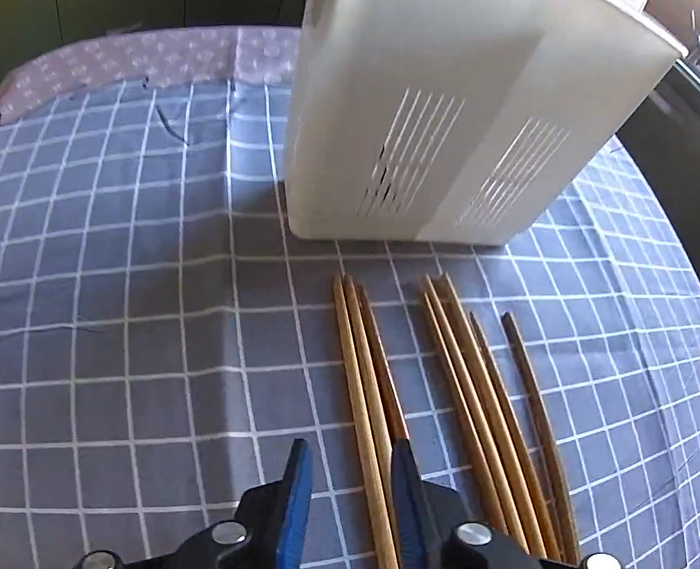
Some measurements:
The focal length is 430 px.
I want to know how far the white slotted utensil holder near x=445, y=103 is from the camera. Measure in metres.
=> It's 0.142 m away.
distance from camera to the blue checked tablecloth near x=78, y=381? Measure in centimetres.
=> Its depth is about 15.1 cm.
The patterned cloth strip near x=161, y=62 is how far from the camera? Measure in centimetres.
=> Estimated at 27.6 cm.
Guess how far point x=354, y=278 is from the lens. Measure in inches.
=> Close to 8.1 in.
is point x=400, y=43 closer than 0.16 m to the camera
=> Yes.
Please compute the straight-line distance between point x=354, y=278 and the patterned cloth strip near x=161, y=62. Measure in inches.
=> About 9.3 in.
